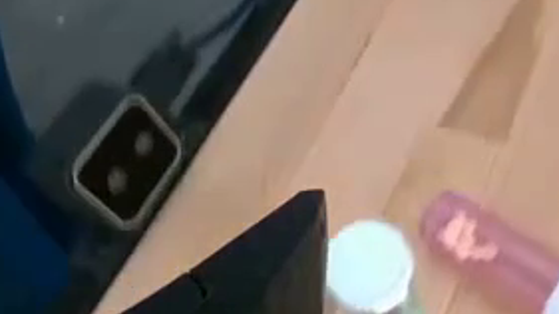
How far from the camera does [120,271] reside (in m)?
0.289

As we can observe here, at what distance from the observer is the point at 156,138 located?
282mm

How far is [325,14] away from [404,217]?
4.96 inches

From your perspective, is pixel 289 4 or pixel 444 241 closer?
pixel 444 241

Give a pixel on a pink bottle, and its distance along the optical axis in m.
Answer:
(496, 255), 0.233 m

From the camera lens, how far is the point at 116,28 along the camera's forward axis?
5.340 ft

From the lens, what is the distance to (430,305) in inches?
9.38

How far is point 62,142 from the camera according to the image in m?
0.261

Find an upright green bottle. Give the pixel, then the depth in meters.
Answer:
(376,283), 0.187 meters

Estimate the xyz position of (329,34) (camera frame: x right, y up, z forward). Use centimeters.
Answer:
(2.6, 6.2, 32.5)

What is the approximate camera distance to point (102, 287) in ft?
0.938

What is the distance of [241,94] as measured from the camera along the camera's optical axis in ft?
1.052

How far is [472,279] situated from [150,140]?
0.466ft

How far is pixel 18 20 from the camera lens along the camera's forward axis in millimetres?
1753

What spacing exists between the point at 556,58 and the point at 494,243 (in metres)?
0.098

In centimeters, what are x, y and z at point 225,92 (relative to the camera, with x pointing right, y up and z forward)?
(-2.5, 3.2, 32.3)

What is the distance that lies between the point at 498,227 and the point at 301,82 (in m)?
0.122

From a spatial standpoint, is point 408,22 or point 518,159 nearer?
point 518,159

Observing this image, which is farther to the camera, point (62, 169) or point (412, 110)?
point (412, 110)
